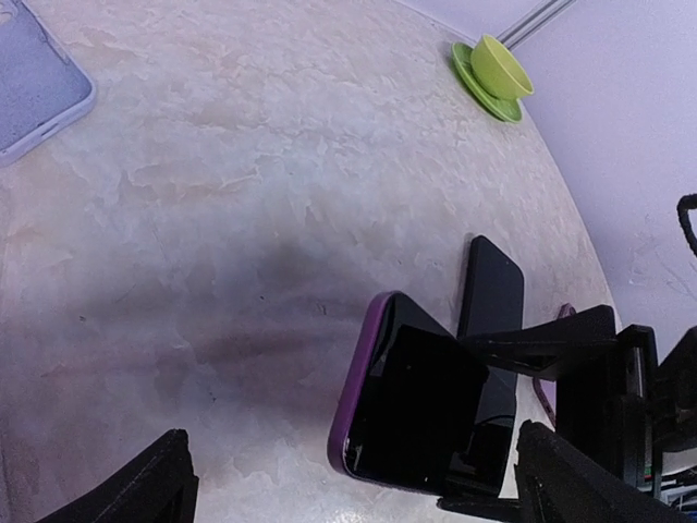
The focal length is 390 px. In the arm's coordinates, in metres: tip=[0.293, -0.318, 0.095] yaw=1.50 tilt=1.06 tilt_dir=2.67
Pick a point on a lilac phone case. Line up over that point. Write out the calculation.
Lilac phone case: pixel (338, 441)
Spot straight below the gripper: (244, 446)
Offset right in the picture ≈ 0.006 m
Offset up in the picture ≈ 0.003 m
Picture right, in the arm's axes = (cos(yaw), sin(yaw)) = (cos(1.50), sin(1.50)) = (0.071, 0.997)
Picture up, in the arm's axes = (-sin(yaw), cos(yaw)) = (-0.997, 0.071)
Move = offset right × picture right + offset up × picture up = 0.006 × (0.071, 0.997) + 0.003 × (-0.997, 0.071) = (-0.003, 0.006) m
Target = tip + move = (0.293, -0.318) + (-0.003, 0.006) = (0.290, -0.312) m
Distance to move = √((-0.003)² + 0.006²) = 0.007 m
Lined up to begin with (within 0.02 m)? 0.007 < 0.02, so yes
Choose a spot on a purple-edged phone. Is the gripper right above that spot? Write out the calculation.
Purple-edged phone: pixel (403, 429)
Spot straight below the gripper: (244, 446)
Offset right in the picture ≈ 0.037 m
Offset up in the picture ≈ 0.008 m
Picture right, in the arm's axes = (cos(yaw), sin(yaw)) = (cos(1.50), sin(1.50)) = (0.071, 0.997)
Picture up, in the arm's axes = (-sin(yaw), cos(yaw)) = (-0.997, 0.071)
Move = offset right × picture right + offset up × picture up = 0.037 × (0.071, 0.997) + 0.008 × (-0.997, 0.071) = (-0.005, 0.037) m
Target = tip + move = (0.293, -0.318) + (-0.005, 0.037) = (0.288, -0.281) m
Distance to move = √((-0.005)² + 0.037²) = 0.037 m
Lined up (within 0.02 m)? 0.037 ≥ 0.02, so no
